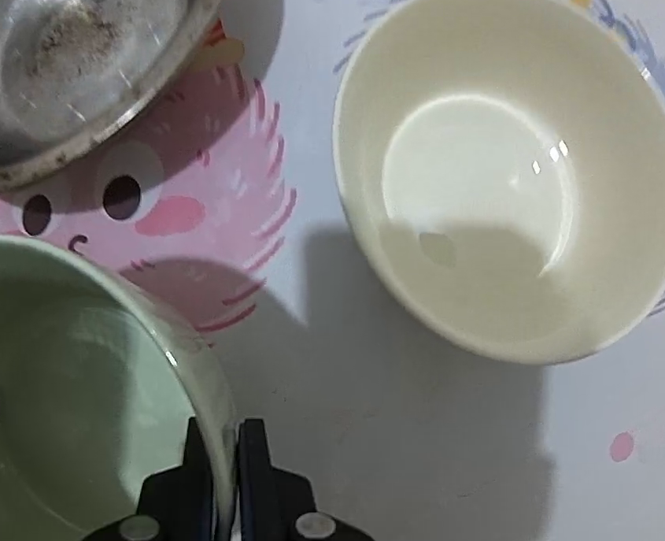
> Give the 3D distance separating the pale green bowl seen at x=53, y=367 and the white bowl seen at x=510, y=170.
18.1 cm
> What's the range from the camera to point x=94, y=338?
13.6 cm
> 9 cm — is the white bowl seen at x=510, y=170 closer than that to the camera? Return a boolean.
false
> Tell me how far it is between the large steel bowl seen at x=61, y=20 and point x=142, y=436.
20.5 cm
